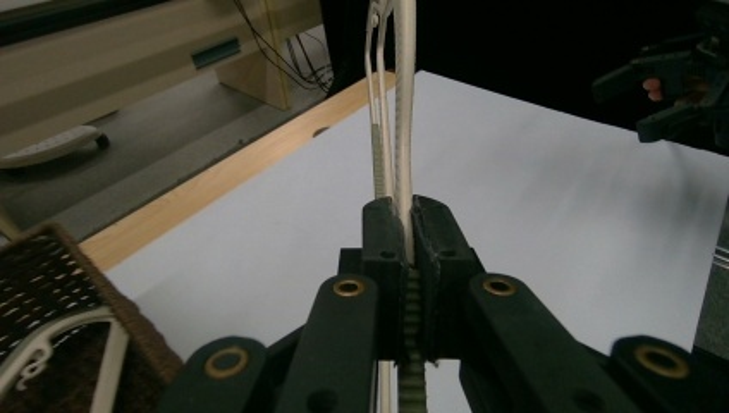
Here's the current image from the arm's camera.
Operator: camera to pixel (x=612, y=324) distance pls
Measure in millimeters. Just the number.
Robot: 334
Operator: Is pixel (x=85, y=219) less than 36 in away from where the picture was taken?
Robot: no
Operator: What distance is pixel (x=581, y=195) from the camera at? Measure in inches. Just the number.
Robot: 18.0
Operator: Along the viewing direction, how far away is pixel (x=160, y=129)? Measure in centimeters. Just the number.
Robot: 178.1
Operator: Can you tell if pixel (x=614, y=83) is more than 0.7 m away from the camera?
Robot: no
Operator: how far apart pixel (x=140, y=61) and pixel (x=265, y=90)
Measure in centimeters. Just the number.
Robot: 65.5
